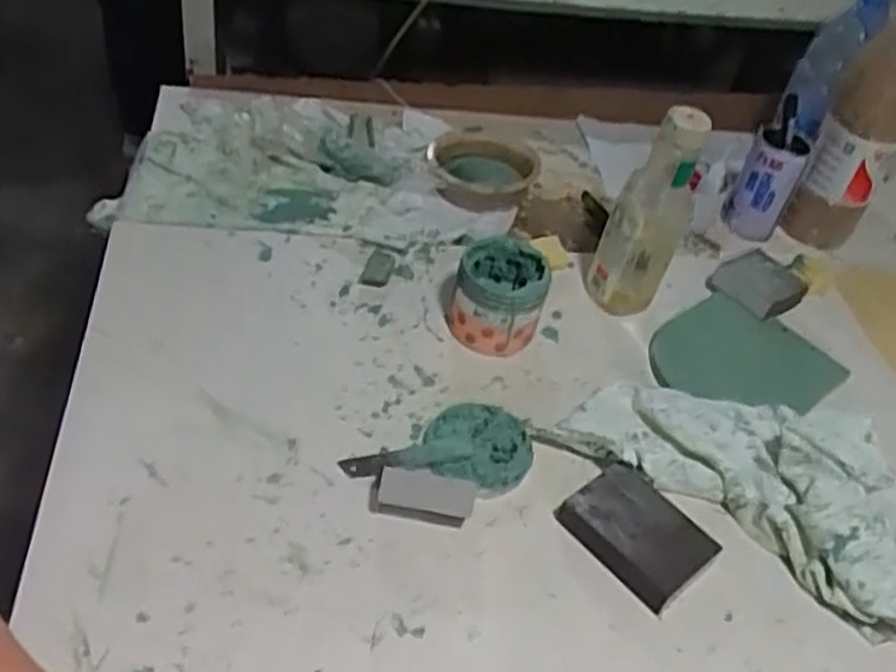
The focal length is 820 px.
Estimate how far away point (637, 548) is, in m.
0.585
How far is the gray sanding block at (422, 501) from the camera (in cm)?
59.7
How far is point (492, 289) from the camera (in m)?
0.692
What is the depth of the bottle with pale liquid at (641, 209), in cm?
74.2
